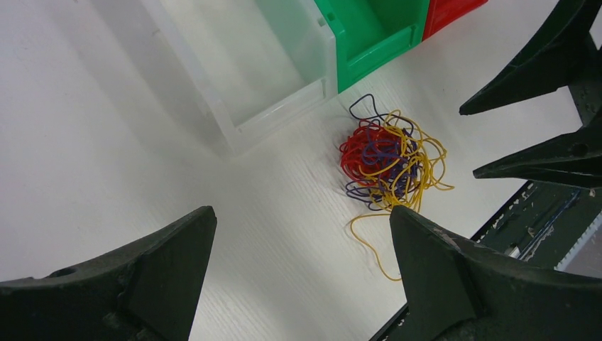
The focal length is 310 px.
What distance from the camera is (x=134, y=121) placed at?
0.279m

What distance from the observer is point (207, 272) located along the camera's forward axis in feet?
0.956

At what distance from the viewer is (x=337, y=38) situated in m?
0.259

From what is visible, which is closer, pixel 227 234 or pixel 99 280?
pixel 99 280

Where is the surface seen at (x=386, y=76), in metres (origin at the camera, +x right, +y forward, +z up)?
(0.095, 0.359, 0.112)

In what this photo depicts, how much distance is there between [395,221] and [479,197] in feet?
1.017

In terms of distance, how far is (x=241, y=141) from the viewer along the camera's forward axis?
0.269 meters

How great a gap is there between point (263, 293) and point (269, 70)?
227mm

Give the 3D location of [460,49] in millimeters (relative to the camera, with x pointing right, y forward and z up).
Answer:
(199, 393, 158)

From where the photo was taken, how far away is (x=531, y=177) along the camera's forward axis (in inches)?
9.16

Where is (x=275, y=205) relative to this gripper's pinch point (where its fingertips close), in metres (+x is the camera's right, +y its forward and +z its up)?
(-0.029, 0.164, -0.016)

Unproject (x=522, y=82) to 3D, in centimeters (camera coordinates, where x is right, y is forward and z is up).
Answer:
(16.5, 23.1, 6.8)

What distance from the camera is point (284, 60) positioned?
322 millimetres

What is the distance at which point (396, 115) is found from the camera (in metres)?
0.360

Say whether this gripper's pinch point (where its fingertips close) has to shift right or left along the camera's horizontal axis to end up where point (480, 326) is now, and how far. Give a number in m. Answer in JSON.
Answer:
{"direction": "right", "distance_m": 0.044}

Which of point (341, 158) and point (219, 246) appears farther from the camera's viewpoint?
point (341, 158)

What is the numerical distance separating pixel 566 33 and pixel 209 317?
35.3 cm

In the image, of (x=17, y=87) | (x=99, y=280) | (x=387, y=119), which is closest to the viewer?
(x=99, y=280)

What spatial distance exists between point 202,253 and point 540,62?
24.8 centimetres

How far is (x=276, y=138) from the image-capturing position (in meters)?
0.317

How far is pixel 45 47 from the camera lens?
262mm

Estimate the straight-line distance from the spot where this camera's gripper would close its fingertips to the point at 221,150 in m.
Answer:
0.176

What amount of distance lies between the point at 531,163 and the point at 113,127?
33.6 centimetres

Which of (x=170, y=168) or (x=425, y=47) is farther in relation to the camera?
(x=425, y=47)

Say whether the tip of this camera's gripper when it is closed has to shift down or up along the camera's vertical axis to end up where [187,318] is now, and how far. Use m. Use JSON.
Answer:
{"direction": "down", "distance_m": 0.036}

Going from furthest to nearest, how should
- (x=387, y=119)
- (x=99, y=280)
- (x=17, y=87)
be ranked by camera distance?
1. (x=387, y=119)
2. (x=17, y=87)
3. (x=99, y=280)

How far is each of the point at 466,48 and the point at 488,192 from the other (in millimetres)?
189
